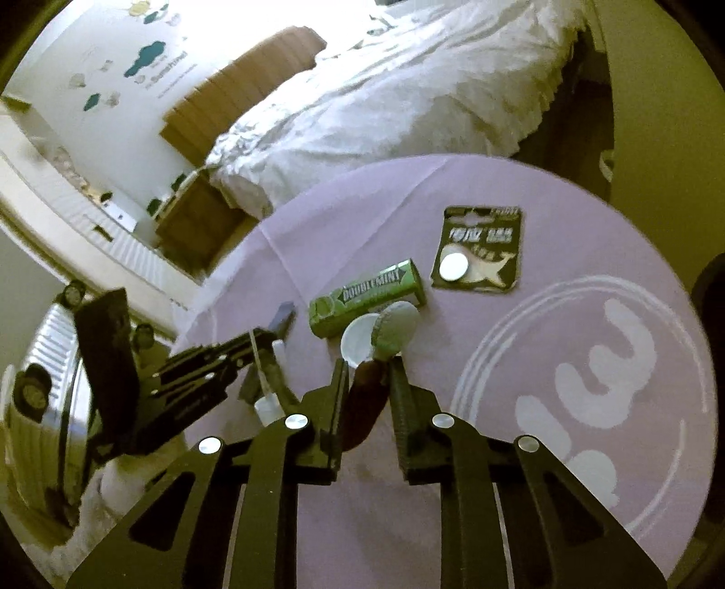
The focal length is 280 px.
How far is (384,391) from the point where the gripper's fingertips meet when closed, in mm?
15

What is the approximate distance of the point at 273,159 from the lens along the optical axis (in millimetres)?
673

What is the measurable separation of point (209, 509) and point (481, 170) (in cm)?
26.8

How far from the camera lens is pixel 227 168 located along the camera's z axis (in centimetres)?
131.6

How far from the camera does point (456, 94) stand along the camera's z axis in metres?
0.440

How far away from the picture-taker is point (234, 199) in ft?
5.181

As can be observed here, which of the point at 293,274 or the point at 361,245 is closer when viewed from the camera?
the point at 361,245

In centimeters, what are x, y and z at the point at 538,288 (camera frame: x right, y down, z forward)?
(10.5, -0.8, 14.6)

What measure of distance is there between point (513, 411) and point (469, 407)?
25mm

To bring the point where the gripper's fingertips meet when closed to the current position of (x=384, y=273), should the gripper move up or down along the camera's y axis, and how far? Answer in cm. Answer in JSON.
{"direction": "up", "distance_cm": 5.5}

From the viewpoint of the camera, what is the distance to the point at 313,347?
0.718 ft

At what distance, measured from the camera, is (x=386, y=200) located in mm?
250

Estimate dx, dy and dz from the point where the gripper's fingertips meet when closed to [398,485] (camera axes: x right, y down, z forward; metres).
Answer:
(0.019, 0.070, 0.008)

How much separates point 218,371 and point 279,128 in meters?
1.355

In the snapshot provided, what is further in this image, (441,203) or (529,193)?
(441,203)

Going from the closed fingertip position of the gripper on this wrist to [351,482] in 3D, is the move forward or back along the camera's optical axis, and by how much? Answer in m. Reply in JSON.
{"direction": "forward", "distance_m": 0.022}

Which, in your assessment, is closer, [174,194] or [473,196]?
[473,196]

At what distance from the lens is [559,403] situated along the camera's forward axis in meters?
0.113

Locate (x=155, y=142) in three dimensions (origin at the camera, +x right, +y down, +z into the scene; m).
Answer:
(-1.656, -1.262, 1.482)

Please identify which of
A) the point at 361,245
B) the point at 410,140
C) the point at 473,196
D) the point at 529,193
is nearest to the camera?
the point at 529,193

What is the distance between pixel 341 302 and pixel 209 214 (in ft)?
6.484

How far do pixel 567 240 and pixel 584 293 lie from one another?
40 millimetres

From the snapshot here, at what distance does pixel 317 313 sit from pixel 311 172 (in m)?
0.414

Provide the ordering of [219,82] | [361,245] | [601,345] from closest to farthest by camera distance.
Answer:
[601,345], [361,245], [219,82]

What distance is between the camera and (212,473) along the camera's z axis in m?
0.054

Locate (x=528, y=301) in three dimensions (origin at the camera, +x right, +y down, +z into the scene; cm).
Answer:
(9.7, 0.0, 14.7)

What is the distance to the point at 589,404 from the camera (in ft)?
0.335
